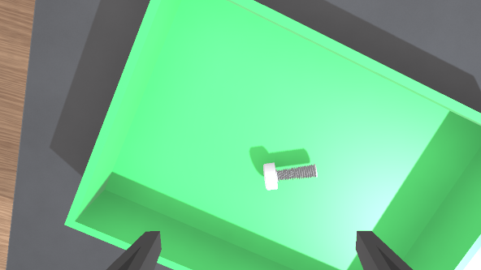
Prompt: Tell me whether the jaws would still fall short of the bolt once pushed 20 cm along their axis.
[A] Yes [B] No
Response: B

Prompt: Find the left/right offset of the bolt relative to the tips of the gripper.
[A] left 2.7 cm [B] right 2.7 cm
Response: B

